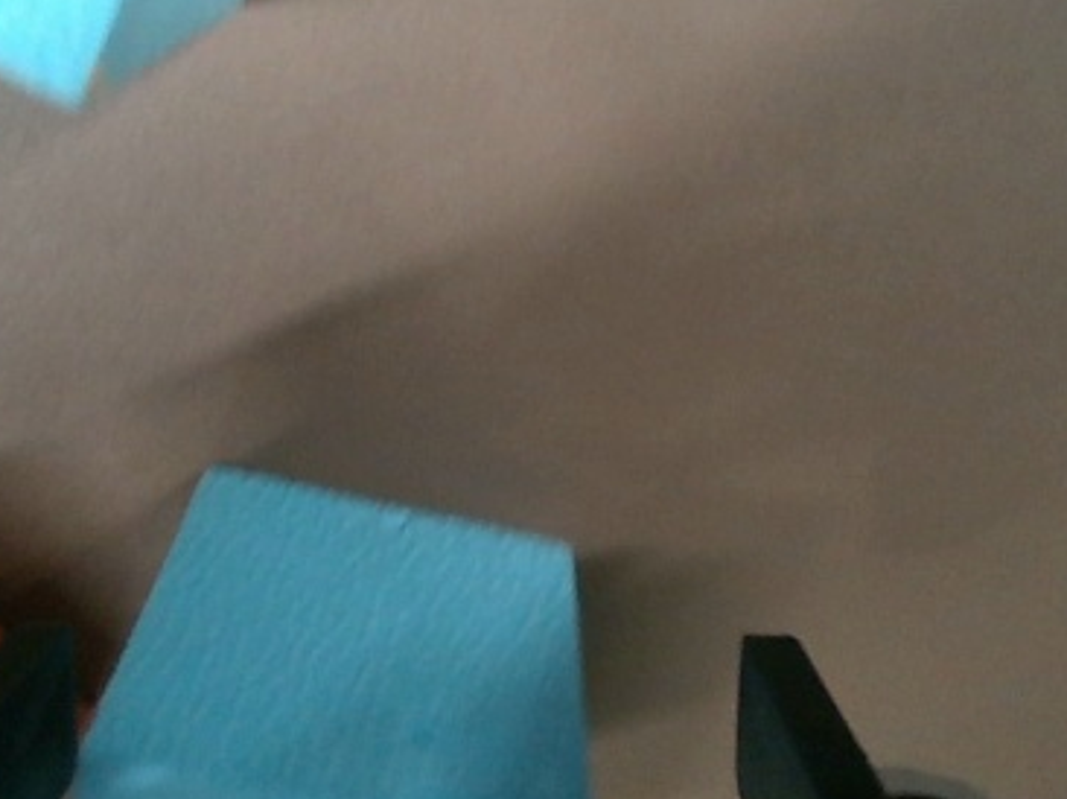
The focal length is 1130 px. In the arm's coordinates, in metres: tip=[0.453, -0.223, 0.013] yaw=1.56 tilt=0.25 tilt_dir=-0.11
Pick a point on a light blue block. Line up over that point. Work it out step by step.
Light blue block: pixel (339, 707)
Spot straight below the gripper: (407, 693)
Offset right in the image ≈ -0.006 m
Offset up in the image ≈ 0.018 m
Image right, in the arm's axes = (cos(yaw), sin(yaw)) = (cos(1.56), sin(1.56)) = (0.011, 1.000)
Image up, in the arm's axes = (-sin(yaw), cos(yaw)) = (-1.000, 0.011)
Move = offset right * image right + offset up * image up = -0.006 * (0.011, 1.000) + 0.018 * (-1.000, 0.011) = (-0.018, -0.006) m
Goal = tip + move = (0.453, -0.223) + (-0.018, -0.006) = (0.435, -0.229) m
Distance to move = sqrt((-0.018)^2 + (-0.006)^2) = 0.019 m
Lined up already (within 0.02 m)? 0.019 < 0.02, so yes
